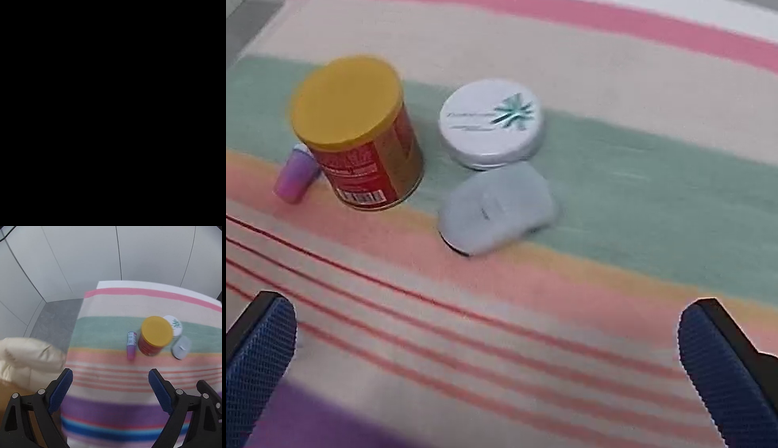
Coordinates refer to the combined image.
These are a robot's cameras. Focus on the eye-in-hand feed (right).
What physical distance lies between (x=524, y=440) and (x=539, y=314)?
5.8 centimetres

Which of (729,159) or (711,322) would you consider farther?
(729,159)

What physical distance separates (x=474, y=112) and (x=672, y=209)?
0.12 metres

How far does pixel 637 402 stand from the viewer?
0.20 metres

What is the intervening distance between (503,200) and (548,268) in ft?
0.13

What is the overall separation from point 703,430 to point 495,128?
179 millimetres

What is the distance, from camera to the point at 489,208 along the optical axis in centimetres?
23.6

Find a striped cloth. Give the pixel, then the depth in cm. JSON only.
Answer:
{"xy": [641, 219], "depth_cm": 23.7}

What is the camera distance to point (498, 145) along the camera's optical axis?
24.7 centimetres

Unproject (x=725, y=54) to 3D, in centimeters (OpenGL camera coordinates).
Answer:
(15.1, 10.9, -28.8)

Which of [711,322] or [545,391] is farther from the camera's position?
[545,391]

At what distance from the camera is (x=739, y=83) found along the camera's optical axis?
0.901ft

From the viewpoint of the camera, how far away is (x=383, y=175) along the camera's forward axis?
23.1 centimetres

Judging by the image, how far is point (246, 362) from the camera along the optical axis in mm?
87

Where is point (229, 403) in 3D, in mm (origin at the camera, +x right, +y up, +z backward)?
(-51, -36, -79)

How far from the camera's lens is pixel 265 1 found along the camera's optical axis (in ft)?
3.69

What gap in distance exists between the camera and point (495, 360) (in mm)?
210

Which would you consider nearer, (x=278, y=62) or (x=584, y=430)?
(x=584, y=430)
